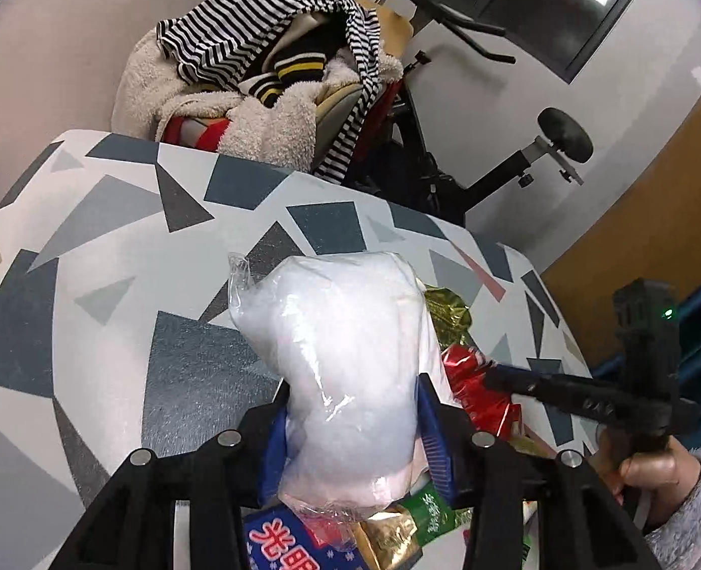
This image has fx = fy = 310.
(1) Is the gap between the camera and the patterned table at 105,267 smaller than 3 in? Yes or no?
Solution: no
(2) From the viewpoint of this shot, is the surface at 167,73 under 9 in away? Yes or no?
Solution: no
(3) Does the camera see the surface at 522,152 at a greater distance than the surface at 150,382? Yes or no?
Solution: yes
